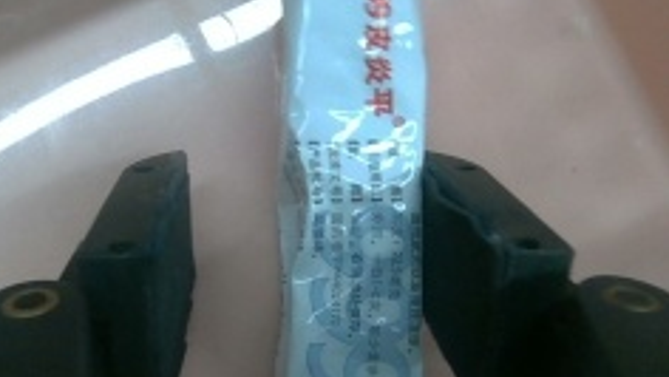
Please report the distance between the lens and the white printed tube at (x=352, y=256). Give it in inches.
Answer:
Approximately 3.5 in.
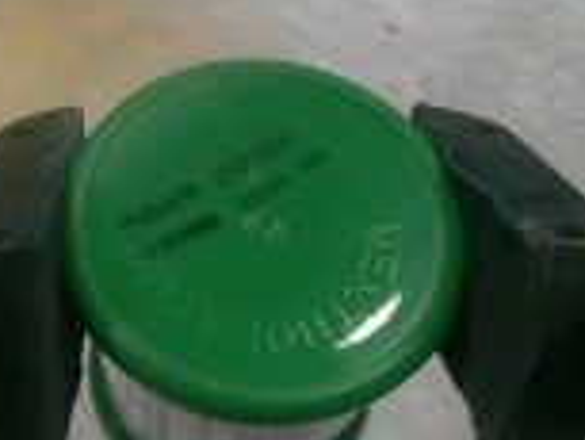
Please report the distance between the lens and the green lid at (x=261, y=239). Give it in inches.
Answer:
Approximately 3.0 in.
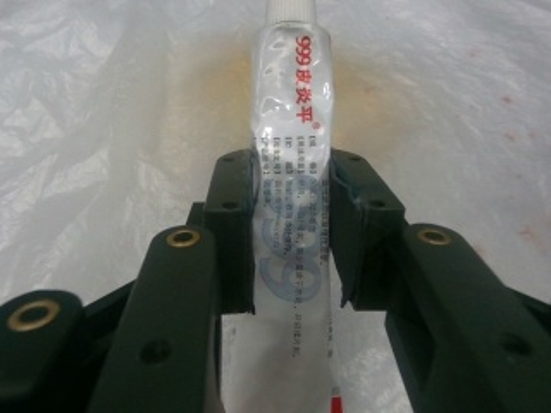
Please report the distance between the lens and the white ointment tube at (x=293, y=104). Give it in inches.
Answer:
Approximately 3.5 in.
